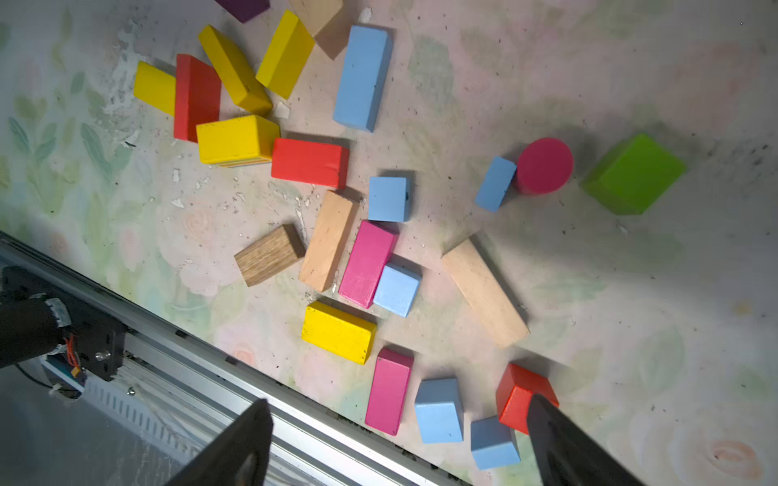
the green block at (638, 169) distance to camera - 15 cm
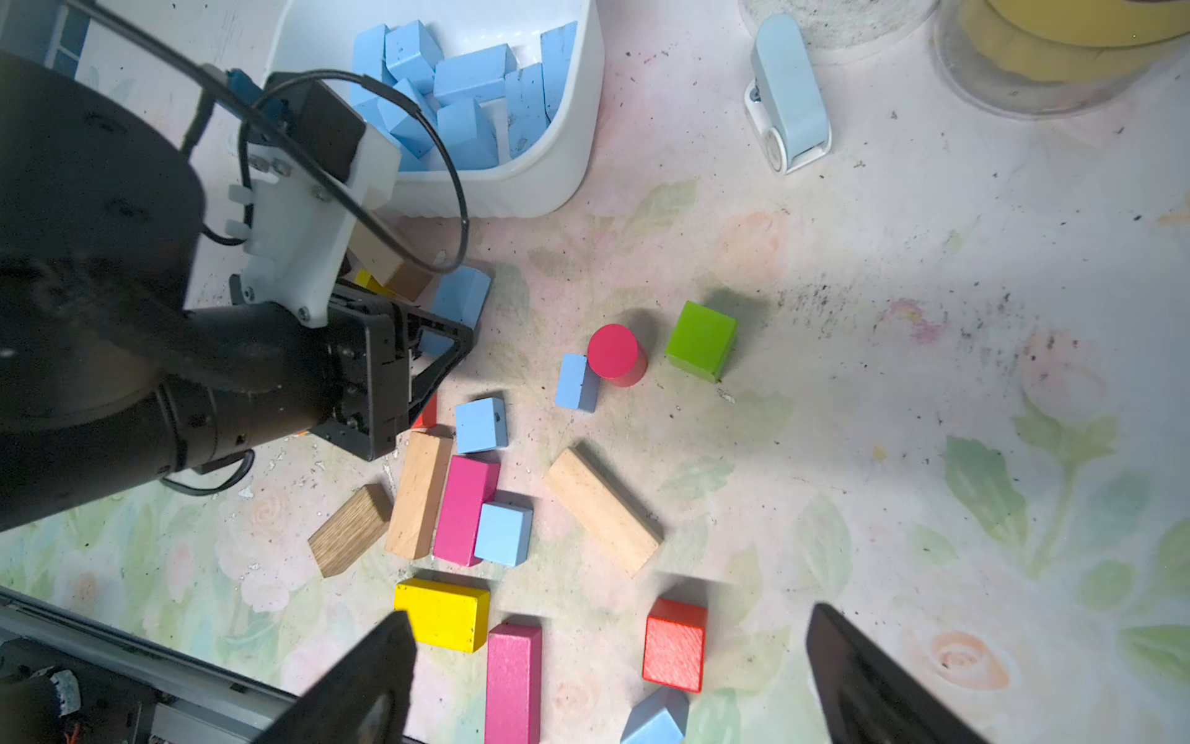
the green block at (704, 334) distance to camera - 22 cm
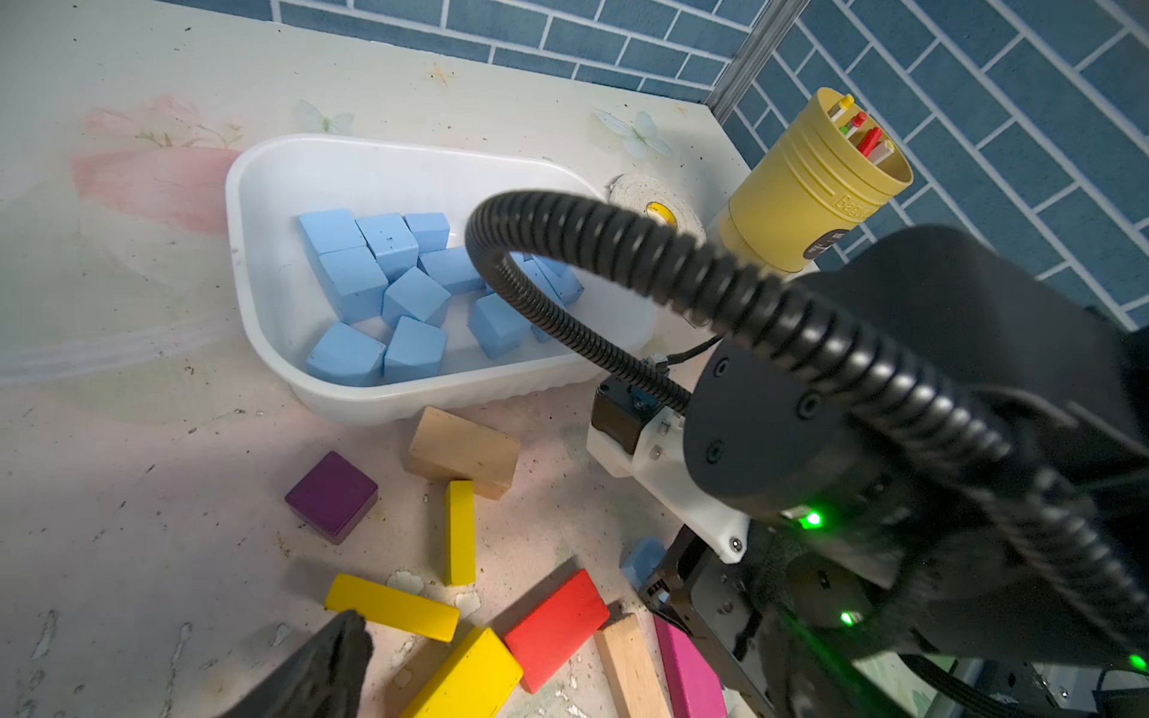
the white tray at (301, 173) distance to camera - 24 cm
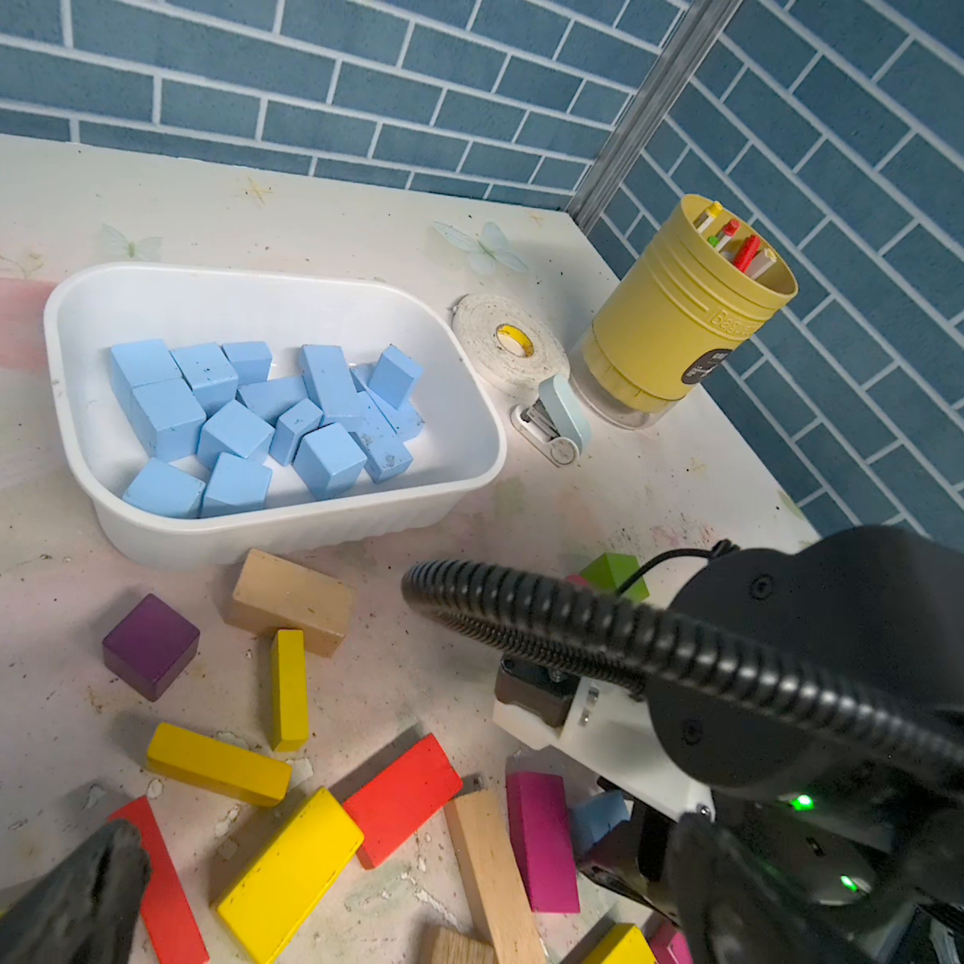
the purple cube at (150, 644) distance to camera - 24 cm
